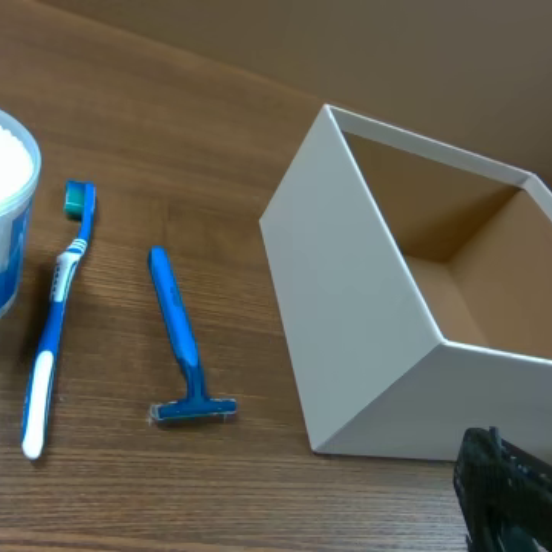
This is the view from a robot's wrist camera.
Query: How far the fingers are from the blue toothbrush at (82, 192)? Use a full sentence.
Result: The separation between the fingertips and the blue toothbrush at (82, 192) measures 25.7 cm.
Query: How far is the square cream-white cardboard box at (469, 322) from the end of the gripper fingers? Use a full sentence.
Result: The Euclidean distance from the gripper fingertips to the square cream-white cardboard box is 35.6 cm.
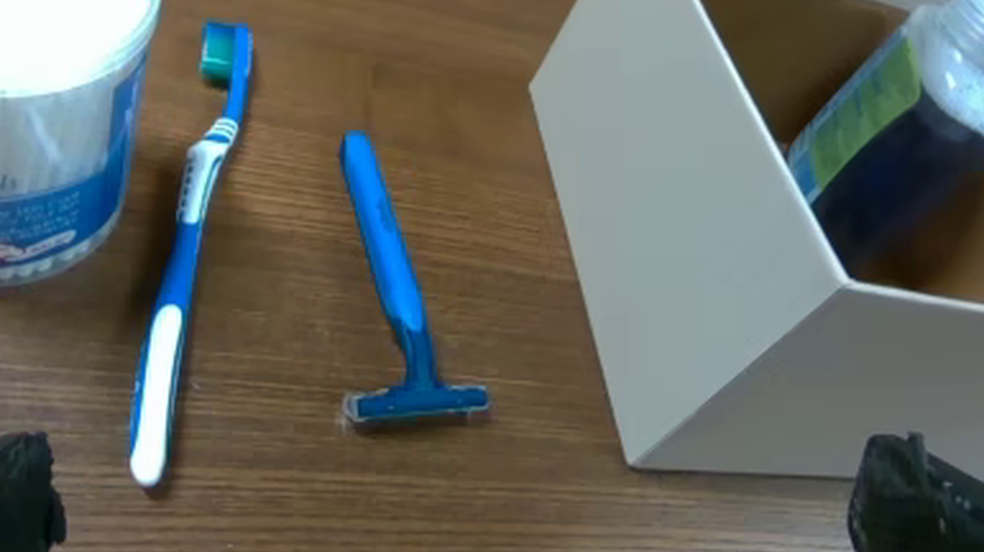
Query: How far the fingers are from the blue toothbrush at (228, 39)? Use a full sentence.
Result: The separation between the fingertips and the blue toothbrush at (228, 39) measures 25.7 cm.
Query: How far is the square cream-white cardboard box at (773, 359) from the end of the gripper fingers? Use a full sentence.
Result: The Euclidean distance from the gripper fingertips to the square cream-white cardboard box is 14.3 cm.
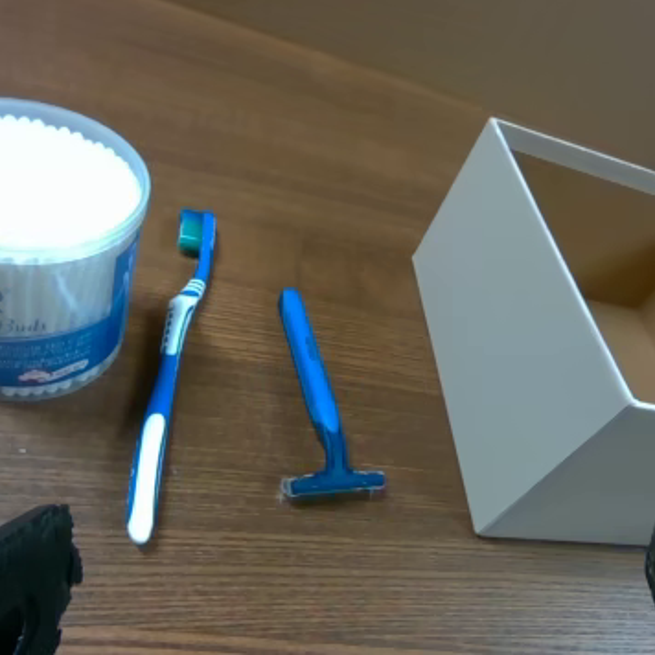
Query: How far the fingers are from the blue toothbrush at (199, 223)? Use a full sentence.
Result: The separation between the fingertips and the blue toothbrush at (199, 223) measures 25.7 cm.
